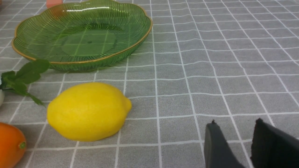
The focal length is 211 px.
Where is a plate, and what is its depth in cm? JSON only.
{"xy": [81, 39], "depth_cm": 42.6}
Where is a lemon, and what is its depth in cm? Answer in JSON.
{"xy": [88, 111], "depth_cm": 21.6}
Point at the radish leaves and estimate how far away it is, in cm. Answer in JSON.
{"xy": [23, 77], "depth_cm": 30.3}
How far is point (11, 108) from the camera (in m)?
0.293
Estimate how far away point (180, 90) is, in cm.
30.8
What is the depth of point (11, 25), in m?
0.478
